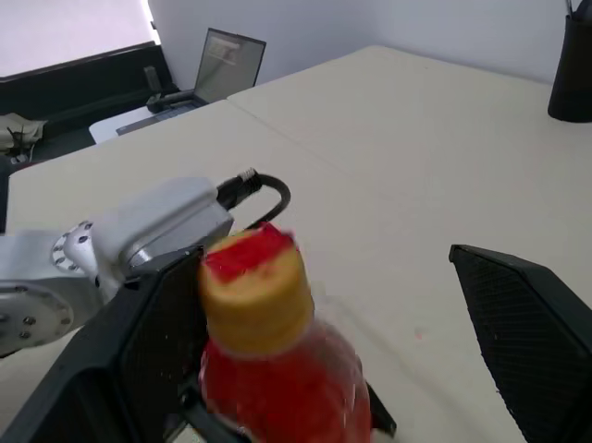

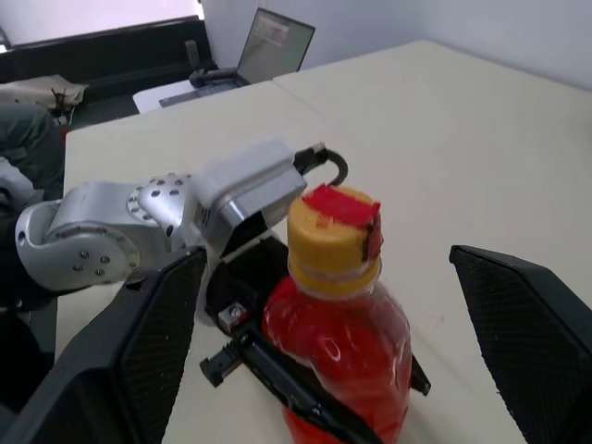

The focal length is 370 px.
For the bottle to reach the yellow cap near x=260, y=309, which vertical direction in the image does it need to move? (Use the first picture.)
up

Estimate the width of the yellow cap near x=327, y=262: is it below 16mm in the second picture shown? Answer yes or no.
no

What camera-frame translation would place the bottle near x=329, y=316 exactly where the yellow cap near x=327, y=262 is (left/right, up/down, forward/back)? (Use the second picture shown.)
3mm to the left; 20mm up; 19mm back

